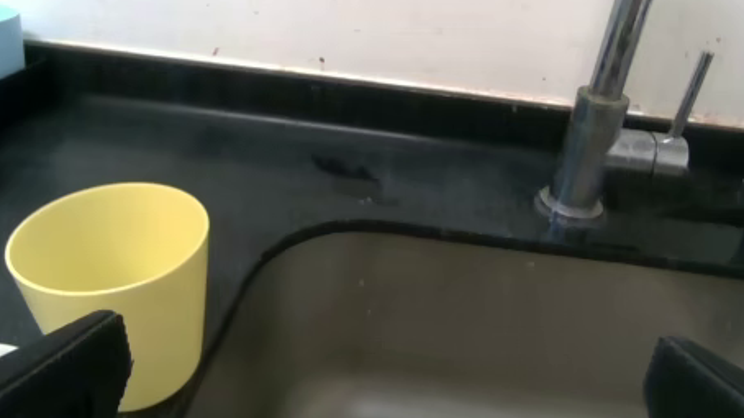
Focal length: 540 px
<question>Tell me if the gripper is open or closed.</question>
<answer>The gripper is open.</answer>
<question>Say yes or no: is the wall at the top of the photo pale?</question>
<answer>Yes, it's pale.</answer>
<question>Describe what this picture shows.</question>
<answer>A yellow cup stands beside a sink with a silver tap, set in a dark countertop.</answer>
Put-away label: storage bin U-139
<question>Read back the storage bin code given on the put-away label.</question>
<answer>The storage bin code is U-139.</answer>
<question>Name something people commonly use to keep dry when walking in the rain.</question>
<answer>An umbrella</answer>
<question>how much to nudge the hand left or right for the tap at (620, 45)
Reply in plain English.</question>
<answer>About 15.2 centimeters to the right.</answer>
